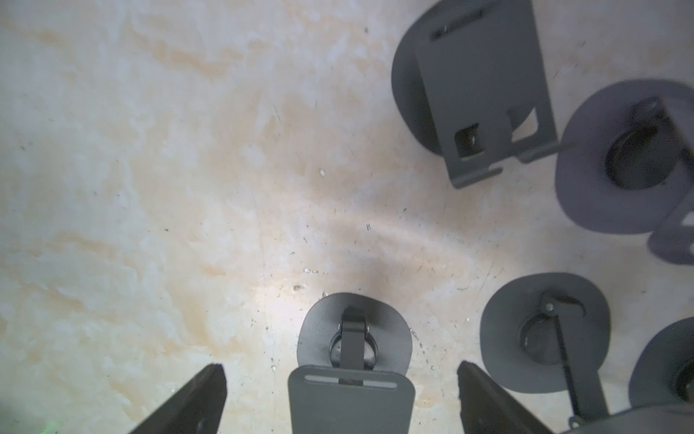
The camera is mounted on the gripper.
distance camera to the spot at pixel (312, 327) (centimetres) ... 18.0
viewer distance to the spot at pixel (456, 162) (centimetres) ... 13.5
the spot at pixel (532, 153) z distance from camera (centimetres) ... 13.0
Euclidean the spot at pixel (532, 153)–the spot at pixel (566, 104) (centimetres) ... 4.3
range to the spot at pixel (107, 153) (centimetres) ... 17.2
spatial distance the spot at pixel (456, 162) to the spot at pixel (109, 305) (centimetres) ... 27.2
